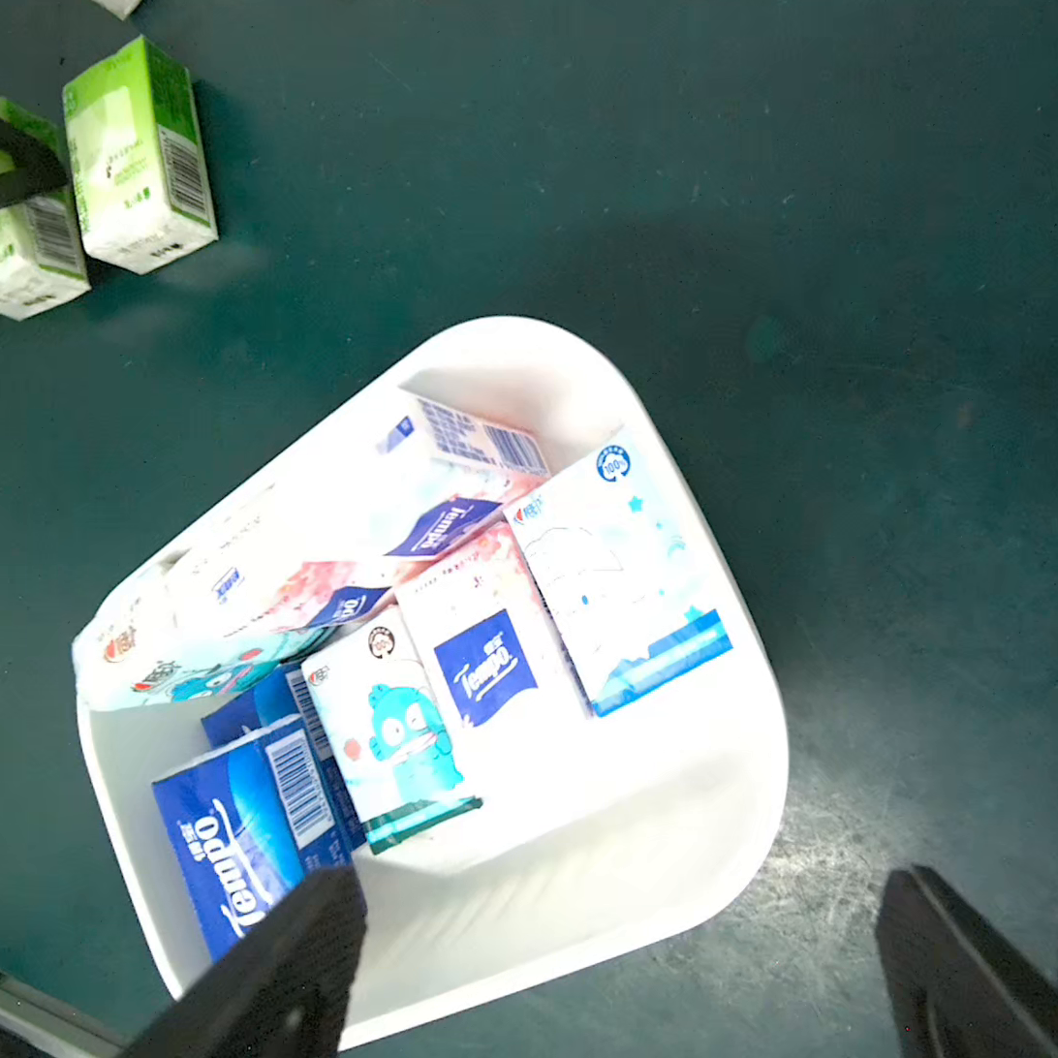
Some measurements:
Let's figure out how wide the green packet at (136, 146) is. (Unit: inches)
Best guess: 2.2 inches.
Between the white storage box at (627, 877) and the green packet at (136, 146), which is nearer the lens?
The white storage box sits closer.
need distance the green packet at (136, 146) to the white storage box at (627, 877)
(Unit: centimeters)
Straight line: 33.7 centimeters.
